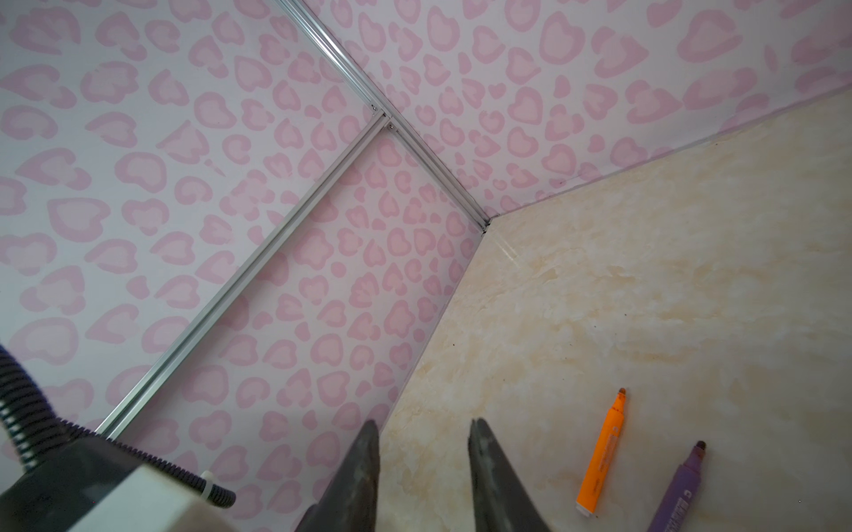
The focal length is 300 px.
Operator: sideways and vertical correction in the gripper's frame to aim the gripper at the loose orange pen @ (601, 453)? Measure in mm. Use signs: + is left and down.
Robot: [-180, 201]
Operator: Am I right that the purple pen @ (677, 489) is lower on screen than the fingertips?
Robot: yes
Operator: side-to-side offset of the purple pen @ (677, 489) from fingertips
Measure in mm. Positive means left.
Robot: -210
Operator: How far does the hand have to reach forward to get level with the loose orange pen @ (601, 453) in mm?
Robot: 124
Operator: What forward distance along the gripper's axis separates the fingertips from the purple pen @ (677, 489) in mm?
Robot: 77
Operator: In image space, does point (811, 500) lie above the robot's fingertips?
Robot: no
